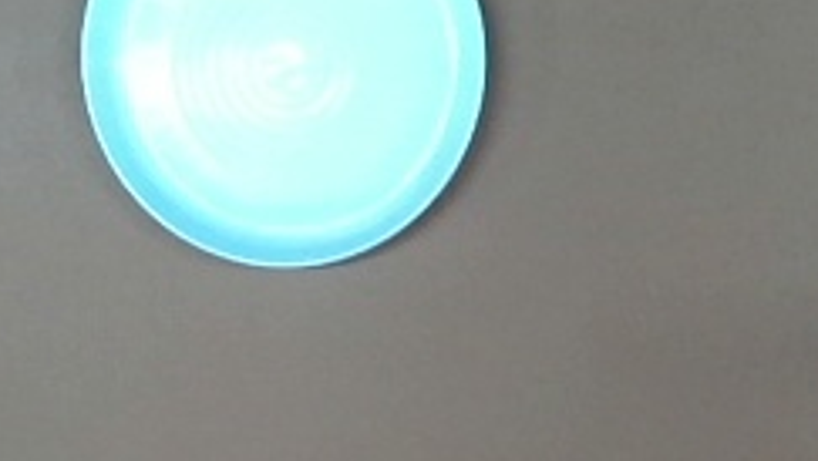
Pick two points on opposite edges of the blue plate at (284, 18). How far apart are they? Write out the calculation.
True span ≈ 18.4 cm
Edges: (82, 57), (483, 57)
Span in pixels = 483 − 82 = 401 px
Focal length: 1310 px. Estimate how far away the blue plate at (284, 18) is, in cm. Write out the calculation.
Distance from the camera = focal length × true span ÷ span in pixels = 1310 × 18.4 ÷ 401 = 60.1 cm
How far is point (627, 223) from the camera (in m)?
0.613
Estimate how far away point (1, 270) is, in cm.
63.3
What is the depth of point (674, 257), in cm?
61.5
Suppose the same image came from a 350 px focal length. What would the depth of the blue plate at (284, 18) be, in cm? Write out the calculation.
Distance from the camera = focal length × true span ÷ span in pixels = 350 × 18.4 ÷ 401 = 16.1 cm
